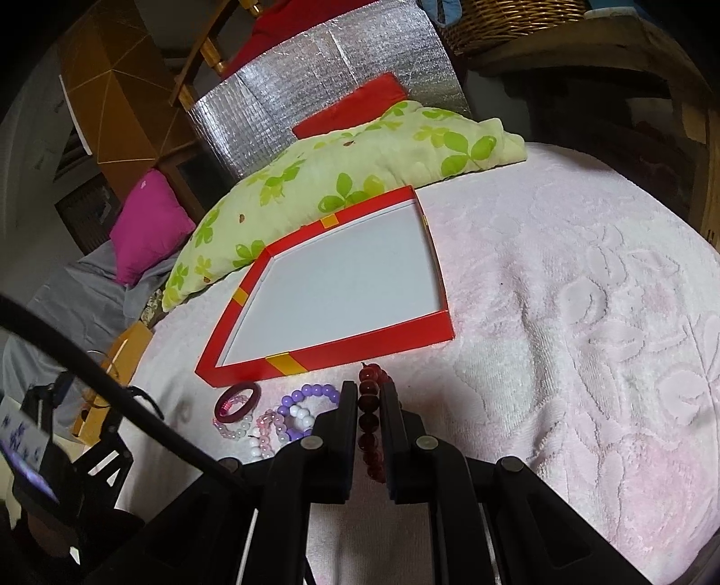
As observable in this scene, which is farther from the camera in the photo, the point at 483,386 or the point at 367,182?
the point at 367,182

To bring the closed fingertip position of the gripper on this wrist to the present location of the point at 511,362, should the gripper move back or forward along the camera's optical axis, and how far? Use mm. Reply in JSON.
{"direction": "forward", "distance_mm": 34}

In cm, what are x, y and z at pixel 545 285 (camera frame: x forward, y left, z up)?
(19.2, -14.8, 2.6)

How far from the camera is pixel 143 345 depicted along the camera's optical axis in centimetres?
55.5

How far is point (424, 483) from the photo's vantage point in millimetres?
65

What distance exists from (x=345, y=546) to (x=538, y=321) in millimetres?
197

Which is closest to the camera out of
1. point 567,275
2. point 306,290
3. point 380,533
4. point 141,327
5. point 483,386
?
point 380,533

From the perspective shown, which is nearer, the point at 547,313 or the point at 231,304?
the point at 547,313

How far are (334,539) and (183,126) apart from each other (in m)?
1.42

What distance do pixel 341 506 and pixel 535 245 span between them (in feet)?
0.91

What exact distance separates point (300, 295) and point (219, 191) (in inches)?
40.08

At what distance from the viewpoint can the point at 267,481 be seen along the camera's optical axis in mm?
58

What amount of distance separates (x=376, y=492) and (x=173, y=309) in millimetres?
732

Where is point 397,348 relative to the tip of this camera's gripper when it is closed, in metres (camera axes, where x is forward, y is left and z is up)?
(0.077, -0.023, 0.013)

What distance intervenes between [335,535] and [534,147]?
66.7 centimetres

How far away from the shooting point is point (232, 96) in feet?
2.39

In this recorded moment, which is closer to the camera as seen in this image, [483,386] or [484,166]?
[483,386]

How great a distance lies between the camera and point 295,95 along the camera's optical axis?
748 mm

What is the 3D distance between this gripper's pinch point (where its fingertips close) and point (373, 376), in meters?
0.01

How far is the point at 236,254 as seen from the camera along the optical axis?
20.39 inches

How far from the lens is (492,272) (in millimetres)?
230

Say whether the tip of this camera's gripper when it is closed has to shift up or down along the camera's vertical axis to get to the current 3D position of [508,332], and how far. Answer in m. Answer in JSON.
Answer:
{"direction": "up", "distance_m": 0.025}

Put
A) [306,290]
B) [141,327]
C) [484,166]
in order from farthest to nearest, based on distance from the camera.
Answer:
[141,327]
[484,166]
[306,290]

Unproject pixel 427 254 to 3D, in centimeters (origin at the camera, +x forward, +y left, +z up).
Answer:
(27.6, -6.5, 6.4)

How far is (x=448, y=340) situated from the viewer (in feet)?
0.65

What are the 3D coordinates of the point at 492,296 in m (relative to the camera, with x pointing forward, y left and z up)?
(0.211, -0.106, 0.017)

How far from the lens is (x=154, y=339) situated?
0.55m
